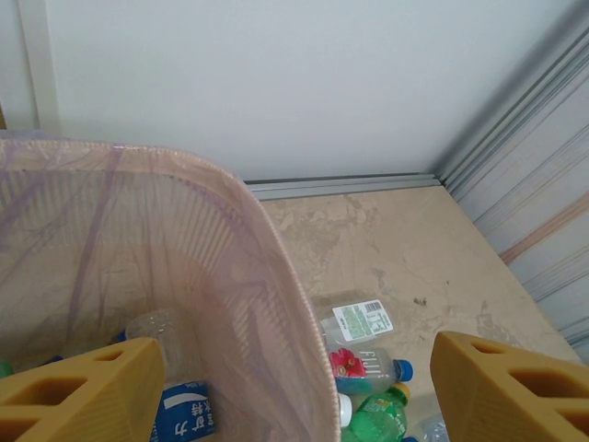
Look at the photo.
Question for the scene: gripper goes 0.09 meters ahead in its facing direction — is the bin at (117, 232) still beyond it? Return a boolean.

True

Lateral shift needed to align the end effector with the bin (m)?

0.145 left

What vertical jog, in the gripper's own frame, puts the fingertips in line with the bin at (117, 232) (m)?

0.067 down

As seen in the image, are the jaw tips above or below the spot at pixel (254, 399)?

Above

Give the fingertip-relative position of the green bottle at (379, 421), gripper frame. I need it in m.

0.107 right; 0.346 down; 0.217 forward

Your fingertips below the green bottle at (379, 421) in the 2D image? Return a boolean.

False

